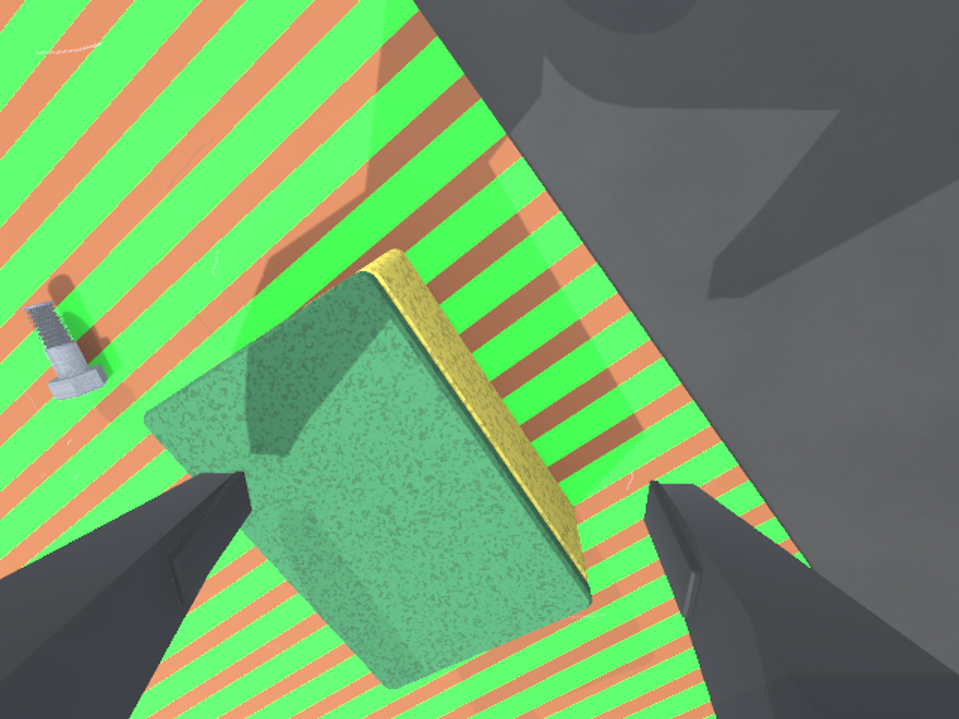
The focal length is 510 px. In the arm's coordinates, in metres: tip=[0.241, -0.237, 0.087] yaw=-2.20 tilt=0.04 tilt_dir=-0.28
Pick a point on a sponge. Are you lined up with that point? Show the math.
Sponge: pixel (385, 477)
Going straight down, the gripper lands at: (449, 471)
Error right in the image ≈ -0.015 m
Error up in the image ≈ -0.002 m
Image right, in the arm's axes = (cos(yaw), sin(yaw)) = (cos(-2.20), sin(-2.20)) = (-0.589, -0.808)
Image up, in the arm's axes = (-sin(yaw), cos(yaw)) = (0.808, -0.589)
Move = error right * image right + error up * image up = -0.015 * (-0.589, -0.808) + (-0.002) * (0.808, -0.589) = (0.007, 0.013) m
Goal = tip + move = (0.241, -0.237) + (0.007, 0.013) = (0.248, -0.224) m
Distance to move = sqrt(0.007^2 + 0.013^2) = 0.015 m
Lined up (within 0.02 m)? 0.015 < 0.02, so yes
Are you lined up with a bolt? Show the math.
Bolt: pixel (63, 355)
Going straight down, the gripper lands at: (449, 471)
Error right in the image ≈ -0.116 m
Error up in the image ≈ 0.015 m
Image right, in the arm's axes = (cos(yaw), sin(yaw)) = (cos(-2.20), sin(-2.20)) = (-0.589, -0.808)
Image up, in the arm's axes = (-sin(yaw), cos(yaw)) = (0.808, -0.589)
Move = error right * image right + error up * image up = -0.116 * (-0.589, -0.808) + 0.015 * (0.808, -0.589) = (0.080, 0.085) m
Goal = tip + move = (0.241, -0.237) + (0.080, 0.085) = (0.321, -0.152) m
Distance to move = sqrt(0.080^2 + 0.085^2) = 0.117 m
Lined up (within 0.02 m)? 0.117 >= 0.02, so no
